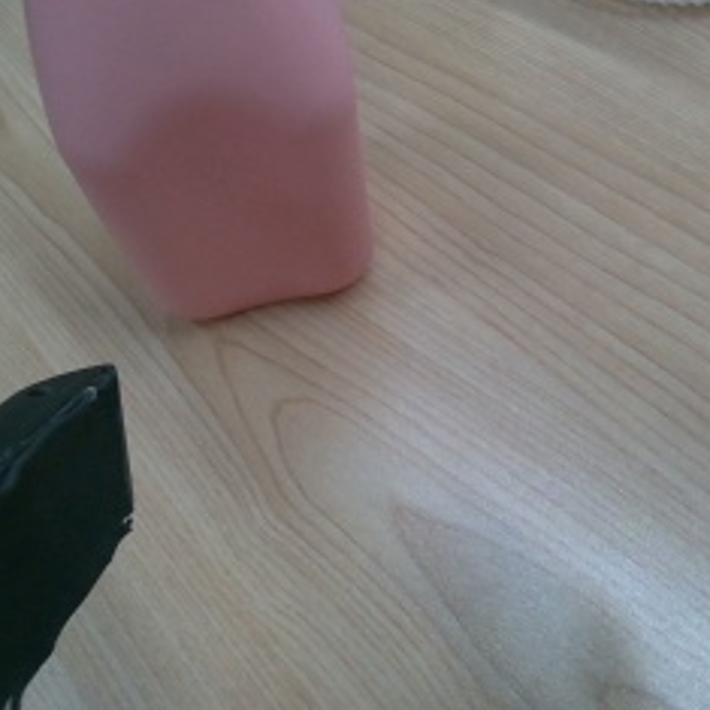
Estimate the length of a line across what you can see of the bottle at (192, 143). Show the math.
True size ≈ 6.3 cm
Endpoints: (65, 158), (359, 125)
Size in pixels = √((359 - 65)² + (158 - 125)²) = 296 px
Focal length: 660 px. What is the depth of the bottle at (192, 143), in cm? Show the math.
Depth = focal length × true size / size in pixels = 660 × 6.3 / 296 = 14.0 cm
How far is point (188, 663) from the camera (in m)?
0.143
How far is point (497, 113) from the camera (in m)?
0.231
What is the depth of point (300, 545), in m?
0.155
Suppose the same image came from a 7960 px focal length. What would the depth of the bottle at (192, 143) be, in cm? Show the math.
Depth = focal length × true size / size in pixels = 7960 × 6.3 / 296 = 169.4 cm
